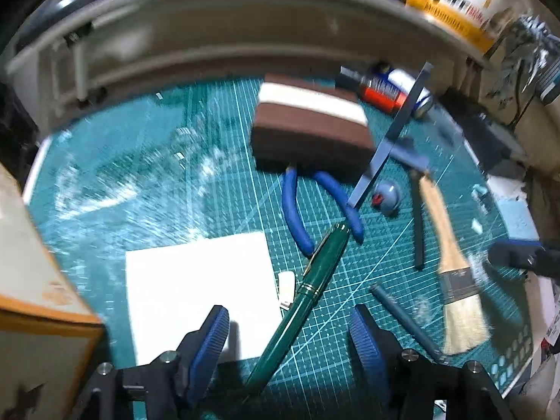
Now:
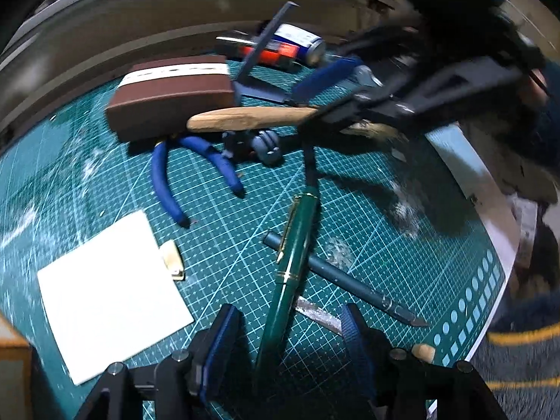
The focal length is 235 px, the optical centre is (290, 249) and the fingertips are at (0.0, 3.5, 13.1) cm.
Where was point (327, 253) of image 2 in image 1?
[415, 307]
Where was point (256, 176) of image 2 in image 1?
[373, 226]
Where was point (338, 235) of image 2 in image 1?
[425, 293]
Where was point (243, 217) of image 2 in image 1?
[358, 261]
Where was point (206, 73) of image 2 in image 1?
[348, 117]
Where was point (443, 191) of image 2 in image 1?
[504, 266]
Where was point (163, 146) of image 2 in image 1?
[295, 174]
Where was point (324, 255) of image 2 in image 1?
[412, 308]
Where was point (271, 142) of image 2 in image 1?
[393, 199]
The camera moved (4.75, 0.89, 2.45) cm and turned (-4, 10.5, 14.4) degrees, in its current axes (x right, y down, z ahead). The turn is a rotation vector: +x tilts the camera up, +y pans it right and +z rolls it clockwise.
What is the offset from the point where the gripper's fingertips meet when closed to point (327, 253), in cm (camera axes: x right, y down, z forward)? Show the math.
Same point in image 1: (415, 307)
Lens distortion: too large to triangulate
Depth by eye ≈ 15.0 cm
Right of the camera = (x − centre x) × depth ÷ focal length = (327 − 290) × 15.0 ÷ 235 = 2.4 cm
Down from the camera = (y − centre y) × depth ÷ focal length = (253 − 249) × 15.0 ÷ 235 = 0.3 cm
Offset = (right, down, depth) − fingertips = (2.4, 0.3, 15.0) − (0.0, 3.5, 13.1) = (2.4, -3.2, 1.9) cm
Between the fingers? no
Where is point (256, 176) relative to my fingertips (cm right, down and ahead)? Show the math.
Same point in image 1: (373, 226)
Lens distortion: too large to triangulate
Depth by eye ≈ 15.6 cm
Right of the camera ≈ -2.3 cm
Down from the camera ≈ -5.1 cm
Offset = (right, down, depth) − fingertips = (-2.3, -5.1, 15.6) − (0.0, 3.5, 13.1) = (-2.3, -8.6, 2.5) cm
Between the fingers? no
